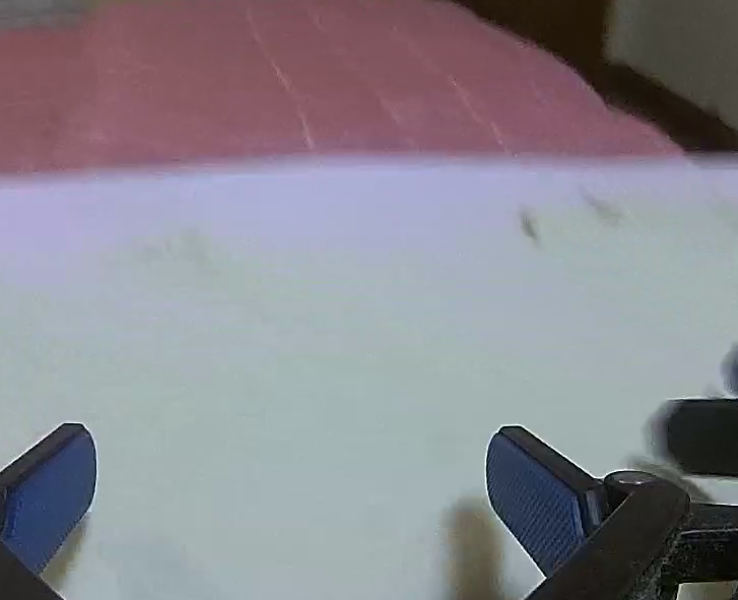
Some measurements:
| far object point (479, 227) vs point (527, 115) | point (527, 115) |
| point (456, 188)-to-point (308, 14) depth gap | 4.3 ft |
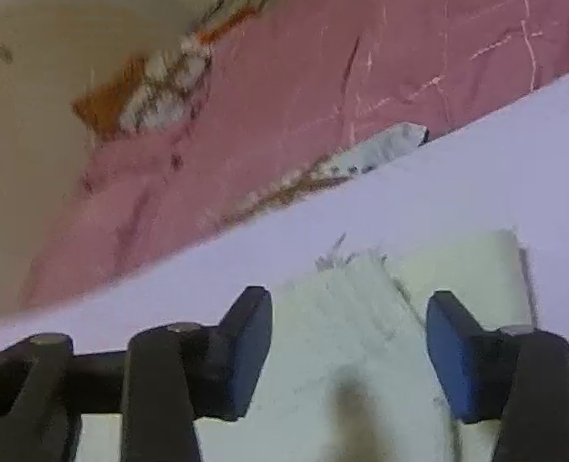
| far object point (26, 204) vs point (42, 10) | point (42, 10) |
